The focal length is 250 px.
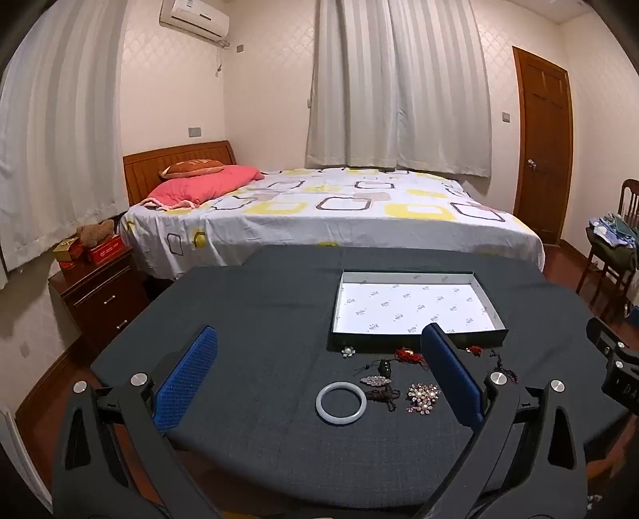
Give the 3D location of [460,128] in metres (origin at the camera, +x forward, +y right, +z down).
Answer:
(1.643, 1.204, -1.107)

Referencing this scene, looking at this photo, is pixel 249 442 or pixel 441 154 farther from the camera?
pixel 441 154

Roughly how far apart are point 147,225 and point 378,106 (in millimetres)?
1913

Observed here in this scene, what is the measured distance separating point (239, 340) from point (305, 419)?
0.201 meters

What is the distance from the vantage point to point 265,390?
0.322 meters

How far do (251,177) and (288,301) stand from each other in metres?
1.439

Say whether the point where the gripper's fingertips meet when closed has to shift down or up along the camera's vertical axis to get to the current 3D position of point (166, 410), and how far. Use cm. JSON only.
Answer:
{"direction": "down", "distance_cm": 1.7}

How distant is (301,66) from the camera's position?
177.1 centimetres

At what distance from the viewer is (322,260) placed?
2.398ft

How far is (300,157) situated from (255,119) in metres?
0.612

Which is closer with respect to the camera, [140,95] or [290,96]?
[140,95]

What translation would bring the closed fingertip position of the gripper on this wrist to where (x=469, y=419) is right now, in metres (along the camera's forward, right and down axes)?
(-0.074, 0.049, 0.018)

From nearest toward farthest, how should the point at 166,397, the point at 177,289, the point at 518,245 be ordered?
the point at 166,397 → the point at 177,289 → the point at 518,245

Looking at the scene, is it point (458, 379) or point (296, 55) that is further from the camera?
point (296, 55)

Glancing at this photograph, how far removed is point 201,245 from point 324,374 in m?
0.835

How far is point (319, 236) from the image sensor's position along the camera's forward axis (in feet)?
2.797

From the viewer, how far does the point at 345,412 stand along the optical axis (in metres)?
0.285

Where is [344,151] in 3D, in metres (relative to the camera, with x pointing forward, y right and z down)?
(2.020, 0.216, -0.932)

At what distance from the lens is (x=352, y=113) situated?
1.807 m

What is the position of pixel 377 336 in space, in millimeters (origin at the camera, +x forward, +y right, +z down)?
(372, 92, 125)

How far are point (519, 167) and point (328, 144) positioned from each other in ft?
6.202

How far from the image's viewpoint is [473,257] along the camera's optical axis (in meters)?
0.684

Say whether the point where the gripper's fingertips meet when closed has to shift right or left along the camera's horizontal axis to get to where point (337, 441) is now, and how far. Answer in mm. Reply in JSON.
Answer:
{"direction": "right", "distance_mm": 22}

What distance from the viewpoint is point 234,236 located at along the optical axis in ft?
3.040

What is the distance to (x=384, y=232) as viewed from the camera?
795mm

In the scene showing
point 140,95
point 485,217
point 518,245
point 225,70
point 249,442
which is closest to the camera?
point 249,442

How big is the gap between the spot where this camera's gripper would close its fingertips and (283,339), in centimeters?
31.7
